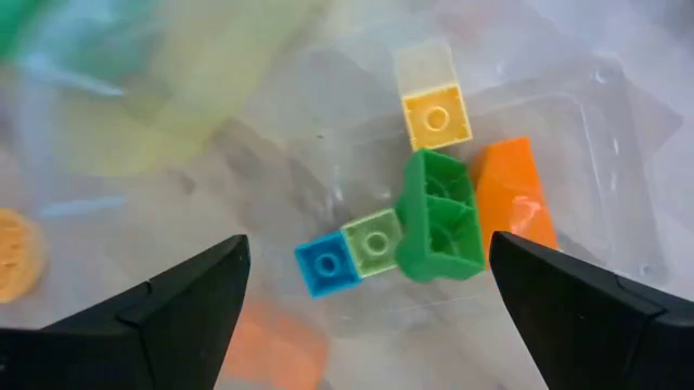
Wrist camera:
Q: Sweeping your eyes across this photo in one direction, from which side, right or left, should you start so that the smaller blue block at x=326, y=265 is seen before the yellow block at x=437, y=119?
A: left
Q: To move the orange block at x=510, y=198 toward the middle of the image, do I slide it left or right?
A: left
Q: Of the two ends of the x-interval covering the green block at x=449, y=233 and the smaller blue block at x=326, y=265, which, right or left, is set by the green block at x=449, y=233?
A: right
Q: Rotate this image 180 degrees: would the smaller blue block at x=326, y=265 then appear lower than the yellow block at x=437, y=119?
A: no
